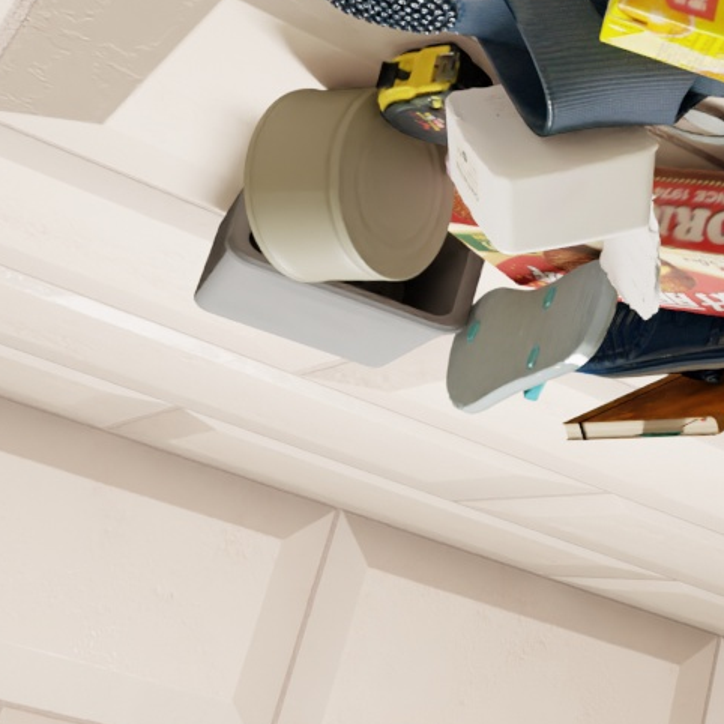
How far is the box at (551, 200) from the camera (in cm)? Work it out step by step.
Edge pixels: (450, 94), (654, 313)
Physical span ≈ 17.2 cm
Span in pixels = √((654 − 450)² + (313 − 94)²) = 299 px
Focal length ≈ 1380 px
Depth = focal length × physical span ÷ span in pixels = 1380 × 17.2 ÷ 299 = 79.4 cm
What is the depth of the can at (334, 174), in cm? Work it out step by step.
Edge pixels: (241, 187), (452, 187)
Physical span ≈ 13.6 cm
Span in pixels = 452 − 241 = 211 px
Depth = focal length × physical span ÷ span in pixels = 1380 × 13.6 ÷ 211 = 88.9 cm
